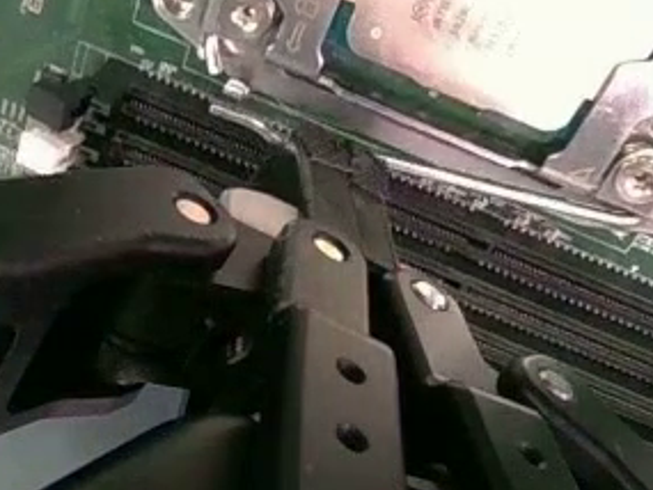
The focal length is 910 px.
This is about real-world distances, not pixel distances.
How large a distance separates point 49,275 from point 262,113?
7.8 cm

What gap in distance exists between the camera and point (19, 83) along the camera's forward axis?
16.7 cm

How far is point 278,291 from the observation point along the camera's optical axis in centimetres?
10.5

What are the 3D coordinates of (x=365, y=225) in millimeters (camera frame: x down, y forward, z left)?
(-3, 137, -6)

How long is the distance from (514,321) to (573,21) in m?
0.063

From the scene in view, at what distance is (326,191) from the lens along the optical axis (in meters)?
0.138

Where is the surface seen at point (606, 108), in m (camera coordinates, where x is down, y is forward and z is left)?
(-0.021, 0.144, -0.043)

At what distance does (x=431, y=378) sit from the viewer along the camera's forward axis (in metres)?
0.107

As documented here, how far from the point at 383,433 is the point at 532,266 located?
0.091m

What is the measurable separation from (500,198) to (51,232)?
9.3 centimetres

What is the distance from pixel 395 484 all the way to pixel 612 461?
0.137 feet

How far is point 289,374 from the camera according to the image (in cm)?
8.7

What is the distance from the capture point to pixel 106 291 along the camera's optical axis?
10.1 centimetres

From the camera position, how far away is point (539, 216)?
0.164 metres

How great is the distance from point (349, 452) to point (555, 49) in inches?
3.23

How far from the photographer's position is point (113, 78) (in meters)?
0.157

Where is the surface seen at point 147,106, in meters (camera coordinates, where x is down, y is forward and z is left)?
(-0.025, 0.159, 0.032)

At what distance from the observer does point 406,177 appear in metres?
0.164
